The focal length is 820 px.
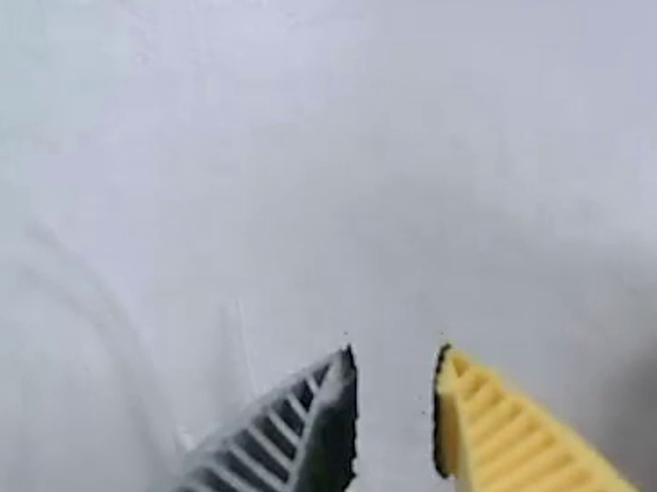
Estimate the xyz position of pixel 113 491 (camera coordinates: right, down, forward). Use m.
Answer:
(-0.059, 0.068, 0.235)

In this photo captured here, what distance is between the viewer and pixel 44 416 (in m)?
0.25

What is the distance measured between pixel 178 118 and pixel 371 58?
0.08 meters

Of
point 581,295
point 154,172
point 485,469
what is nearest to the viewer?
point 485,469

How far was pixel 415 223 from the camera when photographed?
0.28 metres

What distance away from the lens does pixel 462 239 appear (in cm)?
26.8

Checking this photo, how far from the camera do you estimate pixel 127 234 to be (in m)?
0.29

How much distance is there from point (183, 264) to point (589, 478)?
19.8cm

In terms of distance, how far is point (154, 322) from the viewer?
0.27 metres

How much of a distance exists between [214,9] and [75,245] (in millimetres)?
133

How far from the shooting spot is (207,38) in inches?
14.06

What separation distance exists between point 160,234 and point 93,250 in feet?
0.08

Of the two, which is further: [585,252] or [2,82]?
[2,82]

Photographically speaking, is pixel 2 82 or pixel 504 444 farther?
pixel 2 82

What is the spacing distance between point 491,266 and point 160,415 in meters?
0.11

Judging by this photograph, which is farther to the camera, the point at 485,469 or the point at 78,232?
the point at 78,232

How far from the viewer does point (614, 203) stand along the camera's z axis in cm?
26.7

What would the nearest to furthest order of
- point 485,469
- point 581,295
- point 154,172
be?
point 485,469
point 581,295
point 154,172

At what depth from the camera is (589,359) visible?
0.23 meters

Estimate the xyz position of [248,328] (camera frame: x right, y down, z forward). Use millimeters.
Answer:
(-25, 26, 261)

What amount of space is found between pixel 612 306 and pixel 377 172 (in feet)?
0.32

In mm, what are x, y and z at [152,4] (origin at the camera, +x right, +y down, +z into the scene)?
(-78, -108, 378)

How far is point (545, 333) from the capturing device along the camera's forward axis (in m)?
0.24
